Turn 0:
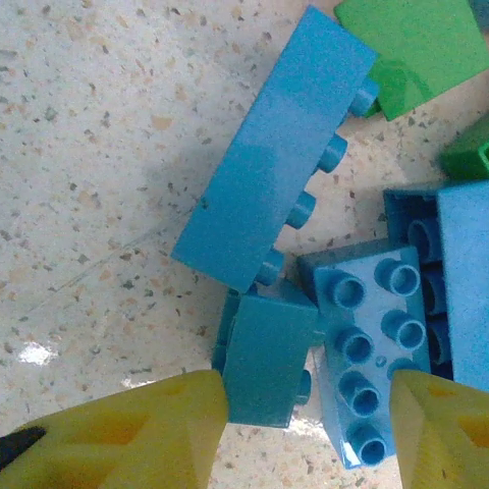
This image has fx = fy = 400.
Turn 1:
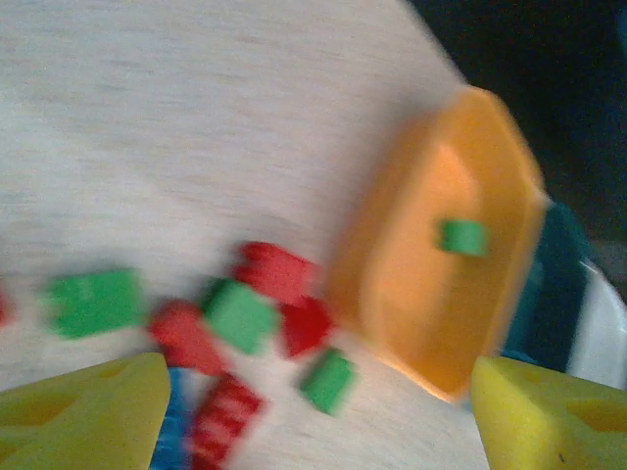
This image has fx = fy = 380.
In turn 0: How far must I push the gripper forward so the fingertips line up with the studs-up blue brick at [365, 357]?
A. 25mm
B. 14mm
B
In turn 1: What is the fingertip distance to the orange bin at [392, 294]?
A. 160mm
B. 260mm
B
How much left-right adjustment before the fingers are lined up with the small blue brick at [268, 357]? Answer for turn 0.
left by 8mm
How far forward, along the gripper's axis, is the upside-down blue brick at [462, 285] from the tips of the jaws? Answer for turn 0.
21mm
